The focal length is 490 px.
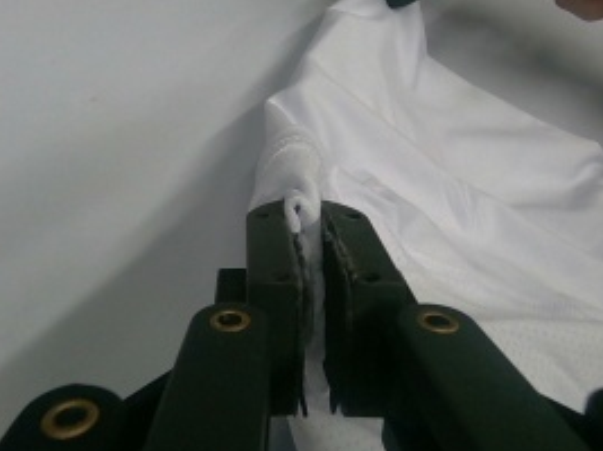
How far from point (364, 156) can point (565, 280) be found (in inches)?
3.78

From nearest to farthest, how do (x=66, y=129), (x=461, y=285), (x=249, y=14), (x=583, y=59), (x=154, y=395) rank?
(x=154, y=395) < (x=66, y=129) < (x=461, y=285) < (x=249, y=14) < (x=583, y=59)

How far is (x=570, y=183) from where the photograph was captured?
0.777ft

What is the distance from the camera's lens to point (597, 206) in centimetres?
23.6

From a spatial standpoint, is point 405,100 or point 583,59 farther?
point 583,59

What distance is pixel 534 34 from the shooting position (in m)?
0.32

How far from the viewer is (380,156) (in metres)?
0.19

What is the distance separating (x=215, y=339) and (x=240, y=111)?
136mm

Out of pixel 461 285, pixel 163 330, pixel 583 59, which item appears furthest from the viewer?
pixel 583 59

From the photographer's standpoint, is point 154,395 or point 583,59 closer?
point 154,395

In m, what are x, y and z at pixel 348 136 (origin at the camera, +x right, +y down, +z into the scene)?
(0.018, -0.034, 0.188)

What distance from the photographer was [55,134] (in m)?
0.15

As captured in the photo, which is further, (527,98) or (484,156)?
(527,98)

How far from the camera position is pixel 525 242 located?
205 mm

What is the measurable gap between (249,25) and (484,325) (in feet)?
0.52

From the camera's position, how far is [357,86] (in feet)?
0.69

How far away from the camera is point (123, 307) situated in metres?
0.13

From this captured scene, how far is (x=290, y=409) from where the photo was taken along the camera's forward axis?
0.08 meters

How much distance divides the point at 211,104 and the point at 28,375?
4.45 inches

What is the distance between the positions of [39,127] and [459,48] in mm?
225

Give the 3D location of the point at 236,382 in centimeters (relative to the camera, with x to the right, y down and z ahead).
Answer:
(-0.8, 1.9, 6.0)

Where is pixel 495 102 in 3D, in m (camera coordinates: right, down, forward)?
(0.095, -0.061, 0.247)
